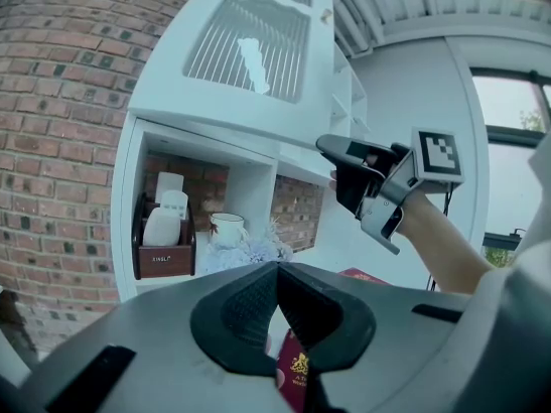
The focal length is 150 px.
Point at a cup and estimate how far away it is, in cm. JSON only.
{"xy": [227, 228], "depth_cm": 31.1}
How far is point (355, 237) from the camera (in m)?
0.900
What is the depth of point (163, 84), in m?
0.155
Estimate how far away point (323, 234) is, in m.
0.968
